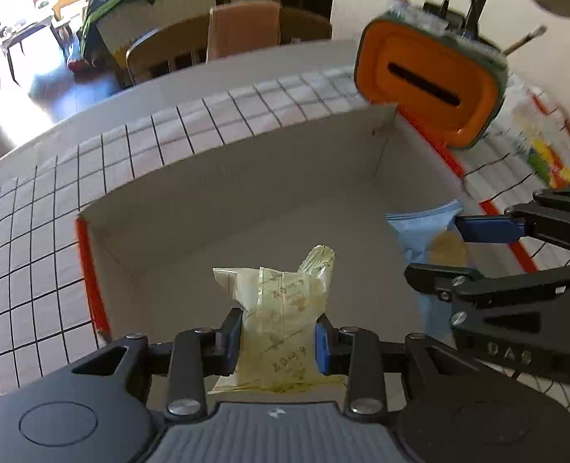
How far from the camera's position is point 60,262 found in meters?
0.265

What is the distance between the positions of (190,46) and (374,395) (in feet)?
2.262

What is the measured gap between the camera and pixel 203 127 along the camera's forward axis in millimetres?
366

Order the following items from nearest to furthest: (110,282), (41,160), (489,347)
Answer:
(489,347) → (110,282) → (41,160)

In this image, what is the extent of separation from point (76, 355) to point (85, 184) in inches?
7.99

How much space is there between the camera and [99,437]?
42 millimetres

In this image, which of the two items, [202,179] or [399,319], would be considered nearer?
[202,179]

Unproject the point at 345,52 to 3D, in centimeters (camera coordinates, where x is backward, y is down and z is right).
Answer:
(-49.2, -32.6, 11.2)

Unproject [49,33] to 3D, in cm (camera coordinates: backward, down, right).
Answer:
(-202.3, -211.0, -242.5)

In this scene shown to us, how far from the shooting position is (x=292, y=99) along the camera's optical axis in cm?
40.2

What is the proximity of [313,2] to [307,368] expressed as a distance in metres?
3.337

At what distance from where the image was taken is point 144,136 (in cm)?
35.7

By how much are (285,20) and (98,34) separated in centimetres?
131.3

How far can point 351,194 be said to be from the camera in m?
0.314

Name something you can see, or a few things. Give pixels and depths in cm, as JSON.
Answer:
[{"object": "yellow snack bag", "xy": [279, 318], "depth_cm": 12.7}]

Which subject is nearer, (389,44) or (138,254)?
(138,254)

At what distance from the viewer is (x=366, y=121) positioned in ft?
0.814

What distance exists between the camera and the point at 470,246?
22.1 centimetres
